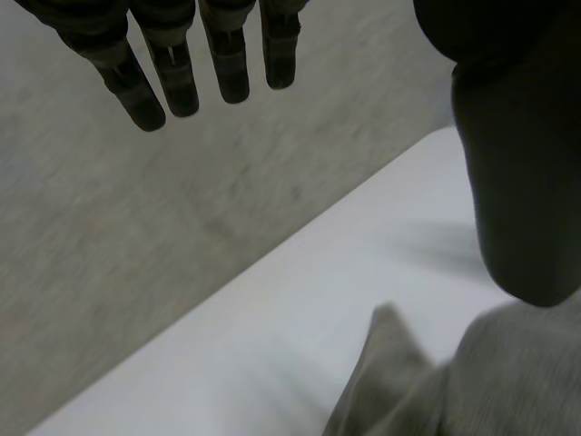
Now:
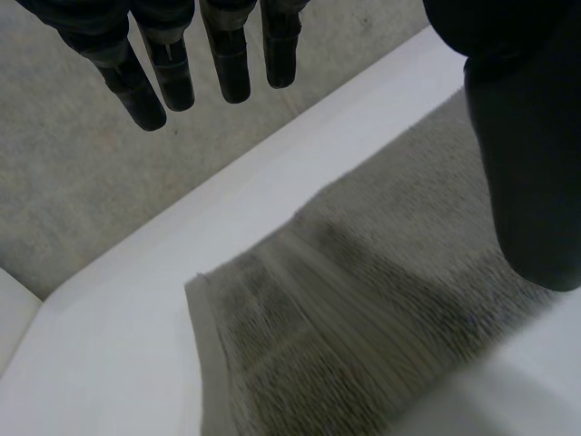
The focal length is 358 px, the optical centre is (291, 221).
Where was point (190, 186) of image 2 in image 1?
[110, 364]
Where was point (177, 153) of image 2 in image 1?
[98, 332]
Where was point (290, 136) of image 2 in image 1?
[220, 316]
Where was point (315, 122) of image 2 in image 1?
[245, 301]
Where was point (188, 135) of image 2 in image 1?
[111, 312]
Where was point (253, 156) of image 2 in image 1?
[181, 334]
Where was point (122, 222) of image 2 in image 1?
[22, 417]
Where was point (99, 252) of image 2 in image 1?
out of view
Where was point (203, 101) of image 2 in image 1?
[131, 276]
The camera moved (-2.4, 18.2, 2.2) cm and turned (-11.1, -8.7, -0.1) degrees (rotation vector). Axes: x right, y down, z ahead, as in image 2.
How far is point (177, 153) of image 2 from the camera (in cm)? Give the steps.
Match in image 1: (98, 332)
Lens distortion: small
Without the rotation = (98, 332) rotated by (11.1, 8.7, 0.1) degrees = (169, 254)
Disparity in y = 254 - 153 = 101 px
Pixels from centre = 254 - 221 = 33 px
Depth = (focal length * move down - pixels from centre * move ahead) / disparity = (358 * 18.2 - 33 * 2.2) / 101 = (6515.6 - 72.6) / 101 = 6443 / 101 = 63.8 cm
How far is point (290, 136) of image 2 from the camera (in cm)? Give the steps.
Match in image 1: (220, 316)
Lens distortion: small
Without the rotation = (220, 316) rotated by (11.1, 8.7, 0.1) degrees = (277, 243)
Disparity in y = 243 - 136 = 107 px
Pixels from centre = 243 - 221 = 22 px
Depth = (focal length * move down - pixels from centre * move ahead) / disparity = (358 * 18.2 - 22 * 2.2) / 107 = (6515.6 - 48.4) / 107 = 6467.2 / 107 = 60.4 cm
